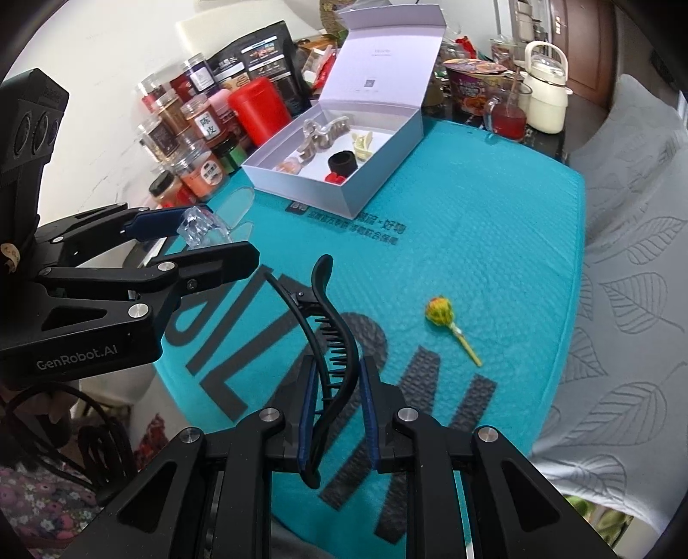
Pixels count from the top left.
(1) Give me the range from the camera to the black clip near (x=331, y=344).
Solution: 12.7cm.
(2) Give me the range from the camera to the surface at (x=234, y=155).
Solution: 48.6cm.
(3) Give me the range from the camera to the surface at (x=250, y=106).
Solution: 42.2cm.
